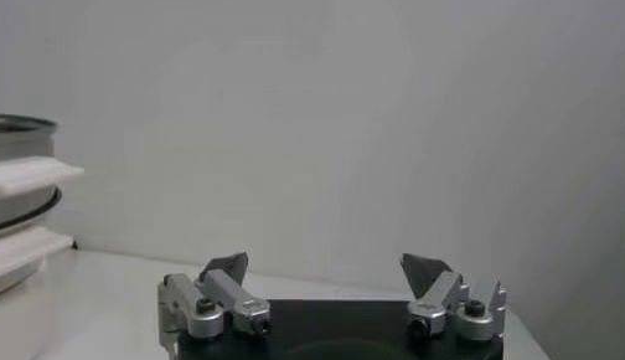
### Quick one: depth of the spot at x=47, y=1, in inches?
23.3in, roughly.

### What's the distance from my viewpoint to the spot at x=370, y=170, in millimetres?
I'd estimate 575mm.

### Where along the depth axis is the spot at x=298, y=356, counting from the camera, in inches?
I'd say 5.3in.

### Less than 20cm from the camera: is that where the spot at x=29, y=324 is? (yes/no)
No

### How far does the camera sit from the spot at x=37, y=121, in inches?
Depth: 17.0in.

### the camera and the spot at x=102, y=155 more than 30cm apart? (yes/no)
Yes

